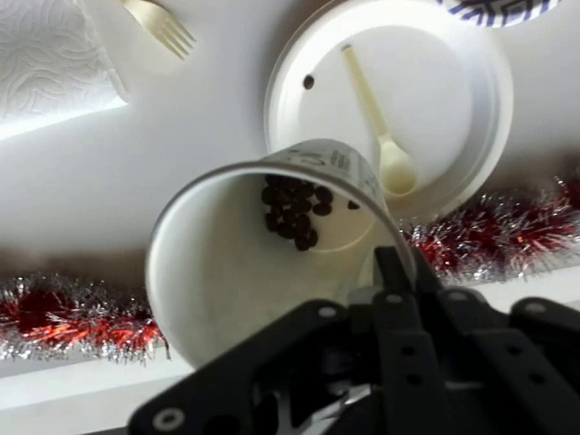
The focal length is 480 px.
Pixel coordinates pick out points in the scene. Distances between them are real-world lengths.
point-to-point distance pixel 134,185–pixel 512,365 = 17.3 in
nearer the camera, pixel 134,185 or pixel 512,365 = Pixel 512,365
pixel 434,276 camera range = 5.6 in
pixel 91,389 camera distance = 22.2 in
